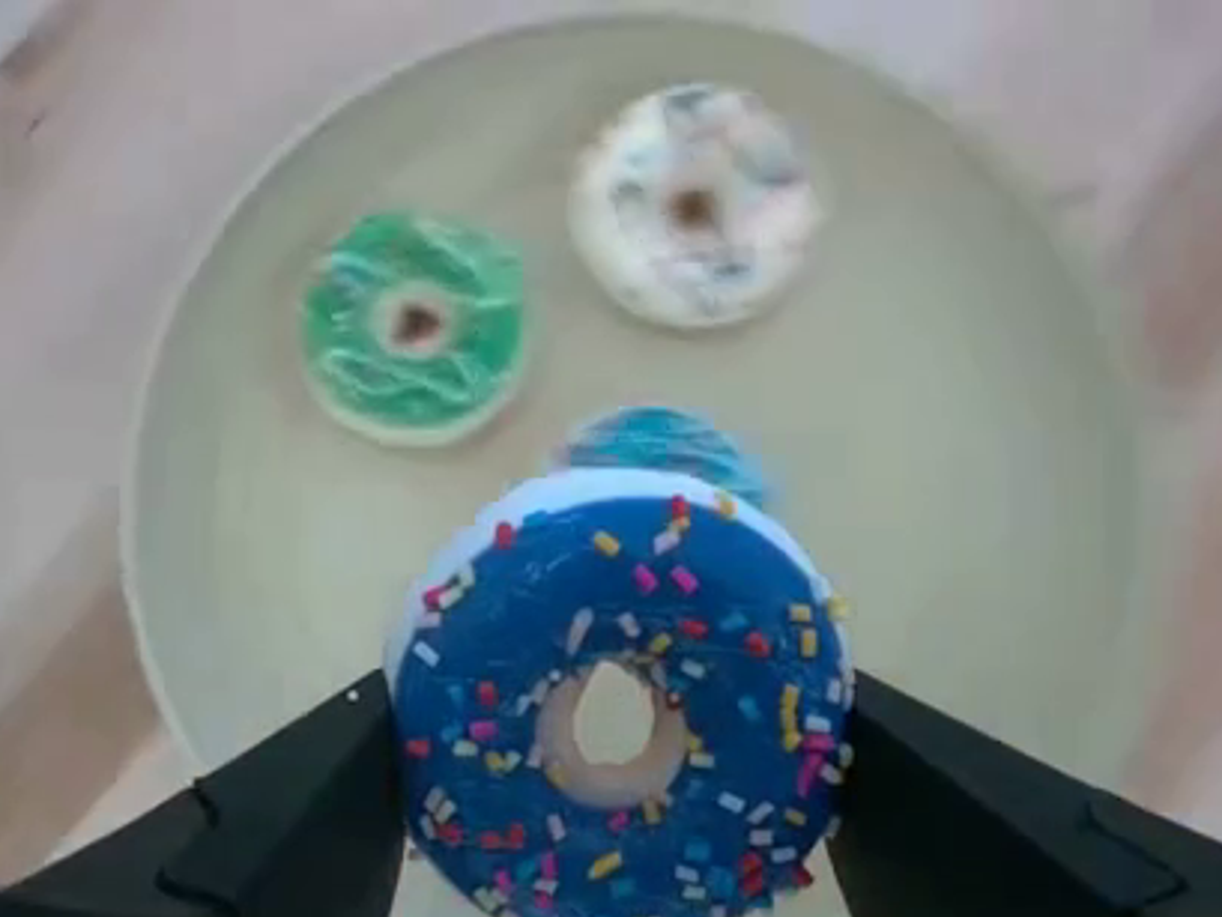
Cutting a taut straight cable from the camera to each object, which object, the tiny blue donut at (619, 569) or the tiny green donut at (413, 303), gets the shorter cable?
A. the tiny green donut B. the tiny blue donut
B

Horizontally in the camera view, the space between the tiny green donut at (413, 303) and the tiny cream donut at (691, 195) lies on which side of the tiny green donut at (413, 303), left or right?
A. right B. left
A

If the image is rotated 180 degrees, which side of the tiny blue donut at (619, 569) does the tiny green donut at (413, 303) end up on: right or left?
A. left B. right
B

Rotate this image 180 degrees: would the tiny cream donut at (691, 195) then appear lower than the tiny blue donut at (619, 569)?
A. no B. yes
B

